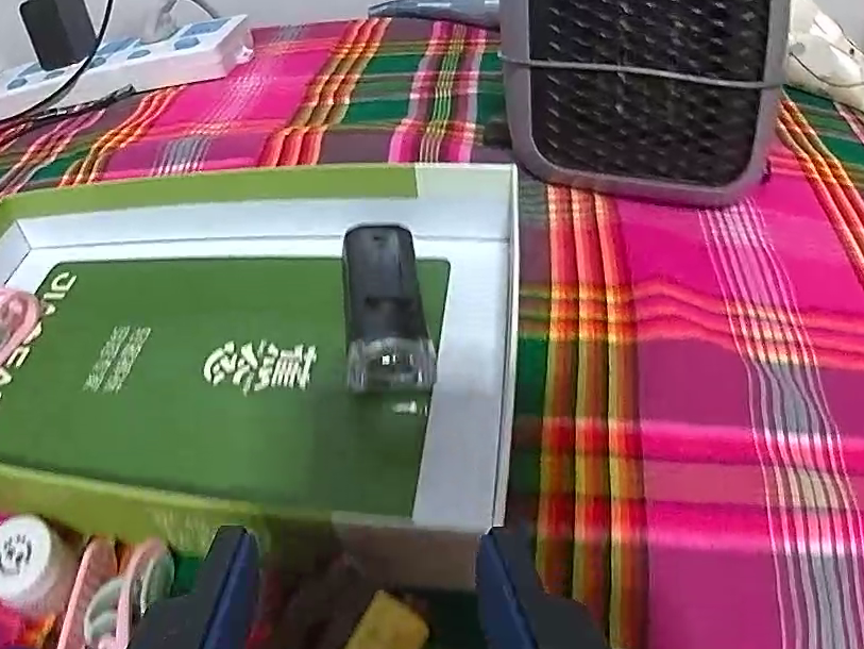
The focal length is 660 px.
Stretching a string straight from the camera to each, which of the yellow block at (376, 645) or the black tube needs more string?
the black tube
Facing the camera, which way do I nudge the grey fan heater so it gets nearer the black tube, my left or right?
right
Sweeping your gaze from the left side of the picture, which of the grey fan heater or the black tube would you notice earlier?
the black tube
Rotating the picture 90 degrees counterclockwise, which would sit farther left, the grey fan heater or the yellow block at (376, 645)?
the grey fan heater
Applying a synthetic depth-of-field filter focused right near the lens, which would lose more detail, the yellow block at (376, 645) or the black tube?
the black tube
